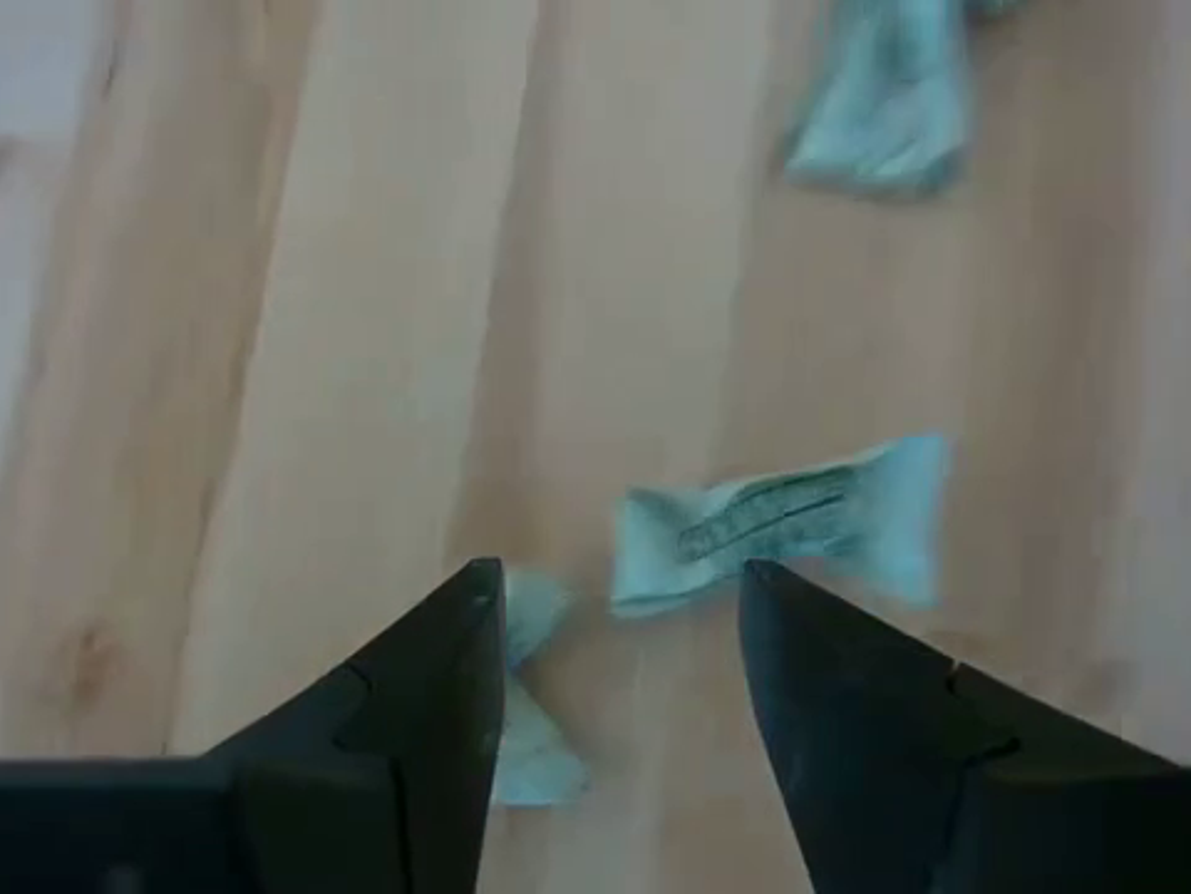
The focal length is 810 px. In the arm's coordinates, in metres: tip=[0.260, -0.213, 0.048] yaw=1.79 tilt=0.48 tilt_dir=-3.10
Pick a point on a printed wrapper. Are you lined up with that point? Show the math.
Printed wrapper: at (782, 517)
Going straight down, the gripper lands at: (589, 584)
Error right in the picture ≈ 0.032 m
Error up in the picture ≈ 0.012 m
Picture right, in the arm's axes = (cos(yaw), sin(yaw)) = (cos(1.79), sin(1.79)) = (-0.217, 0.976)
Picture up, in the arm's axes = (-sin(yaw), cos(yaw)) = (-0.976, -0.217)
Move = error right * picture right + error up * picture up = 0.032 * (-0.217, 0.976) + 0.012 * (-0.976, -0.217) = (-0.019, 0.029) m
Goal = tip + move = (0.260, -0.213) + (-0.019, 0.029) = (0.241, -0.184) m
Distance to move = sqrt((-0.019)^2 + 0.029^2) = 0.035 m
Lined up (within 0.02 m)? 0.035 >= 0.02, so no
